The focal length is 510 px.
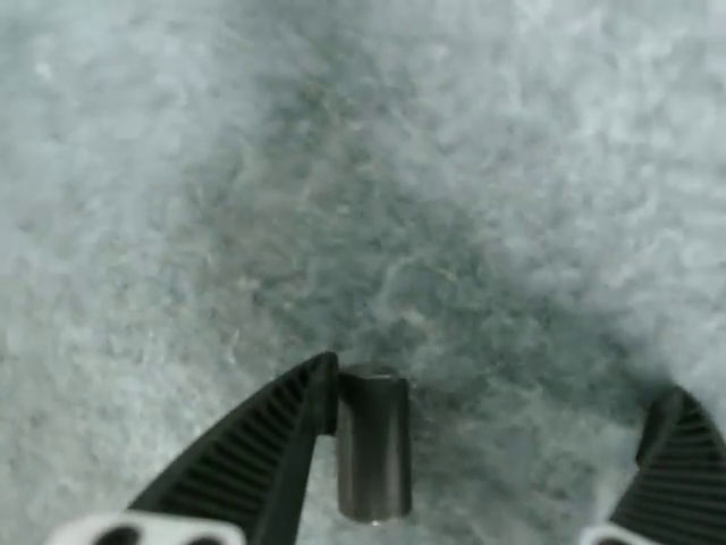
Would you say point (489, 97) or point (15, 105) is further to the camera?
point (15, 105)

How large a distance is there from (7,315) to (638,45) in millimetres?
195

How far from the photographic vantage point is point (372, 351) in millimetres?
131

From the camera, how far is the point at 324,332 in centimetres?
13.5

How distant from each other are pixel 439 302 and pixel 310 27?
0.256ft

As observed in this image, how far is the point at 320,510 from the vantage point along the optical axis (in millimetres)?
137

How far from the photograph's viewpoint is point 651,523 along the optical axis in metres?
0.08

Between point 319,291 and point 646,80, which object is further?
point 319,291

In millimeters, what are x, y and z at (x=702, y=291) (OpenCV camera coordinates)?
(70, 4, 110)

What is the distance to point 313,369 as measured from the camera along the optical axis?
0.11 meters

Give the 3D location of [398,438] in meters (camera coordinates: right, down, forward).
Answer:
(0.005, 0.039, 0.119)

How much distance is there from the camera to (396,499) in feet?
0.39

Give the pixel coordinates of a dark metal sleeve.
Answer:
(373, 444)

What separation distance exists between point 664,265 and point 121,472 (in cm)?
15.8

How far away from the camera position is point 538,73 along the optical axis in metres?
0.12

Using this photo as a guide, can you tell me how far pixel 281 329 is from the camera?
5.44 inches

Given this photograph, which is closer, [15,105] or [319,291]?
[319,291]
